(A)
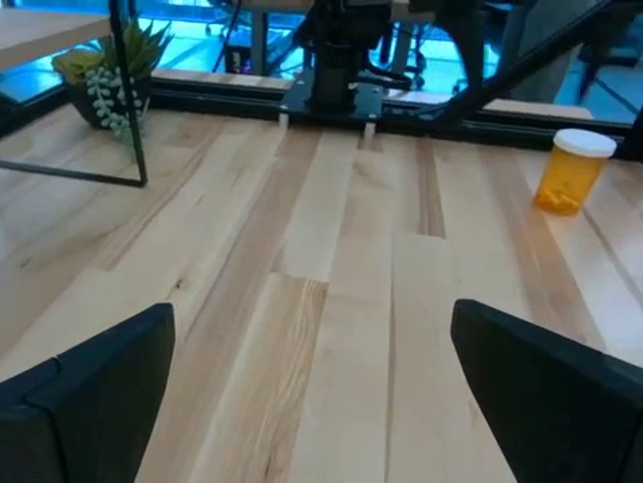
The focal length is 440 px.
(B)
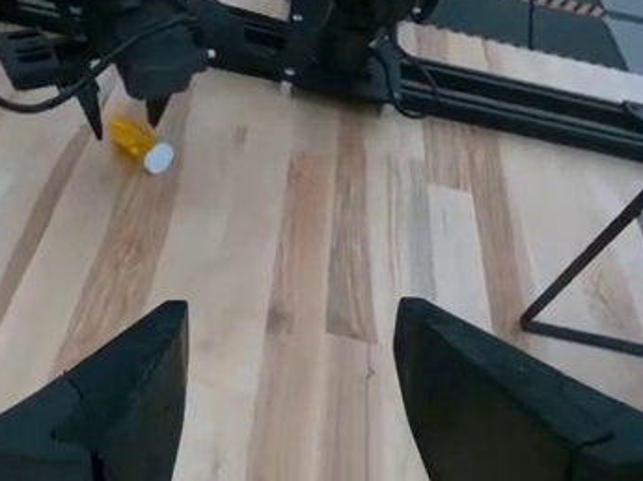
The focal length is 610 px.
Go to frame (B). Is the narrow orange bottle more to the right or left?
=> left
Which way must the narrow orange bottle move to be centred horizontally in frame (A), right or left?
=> left
